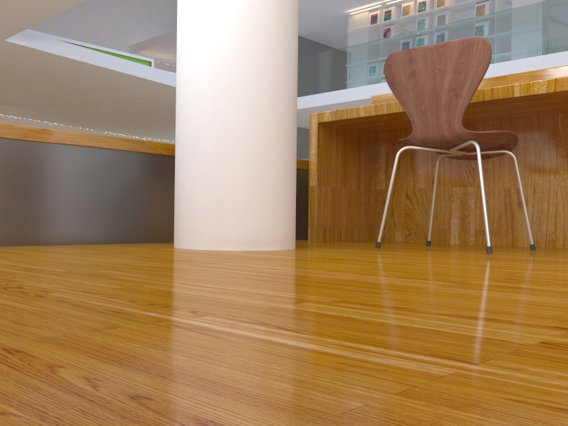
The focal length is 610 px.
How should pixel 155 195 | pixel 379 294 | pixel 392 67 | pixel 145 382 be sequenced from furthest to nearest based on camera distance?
pixel 155 195
pixel 392 67
pixel 379 294
pixel 145 382

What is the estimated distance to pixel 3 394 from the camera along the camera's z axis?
1.10 feet

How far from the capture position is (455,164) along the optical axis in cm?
286

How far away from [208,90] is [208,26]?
208 mm

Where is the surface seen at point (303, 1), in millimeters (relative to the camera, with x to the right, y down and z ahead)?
(366, -3913, 11314)

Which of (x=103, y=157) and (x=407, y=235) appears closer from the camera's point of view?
(x=103, y=157)

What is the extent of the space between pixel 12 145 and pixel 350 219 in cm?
162

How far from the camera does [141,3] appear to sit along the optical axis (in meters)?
15.3

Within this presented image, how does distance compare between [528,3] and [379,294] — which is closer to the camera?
[379,294]

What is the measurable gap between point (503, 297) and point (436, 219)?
214cm

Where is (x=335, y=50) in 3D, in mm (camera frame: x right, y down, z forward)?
(907, -2864, 10825)

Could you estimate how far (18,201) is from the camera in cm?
204

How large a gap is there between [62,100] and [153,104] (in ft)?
5.87

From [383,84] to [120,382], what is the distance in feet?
33.0

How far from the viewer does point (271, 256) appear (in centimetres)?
167

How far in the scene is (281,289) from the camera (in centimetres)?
88

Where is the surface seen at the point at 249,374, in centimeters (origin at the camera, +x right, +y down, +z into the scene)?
(-2, 10, 39)

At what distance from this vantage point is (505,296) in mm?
846

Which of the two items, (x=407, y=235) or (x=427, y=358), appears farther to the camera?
(x=407, y=235)

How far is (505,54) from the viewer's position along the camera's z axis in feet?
28.9

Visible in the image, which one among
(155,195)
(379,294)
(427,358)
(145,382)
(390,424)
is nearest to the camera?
(390,424)

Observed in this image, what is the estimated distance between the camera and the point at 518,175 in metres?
2.20

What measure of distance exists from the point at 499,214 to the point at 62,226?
183 centimetres
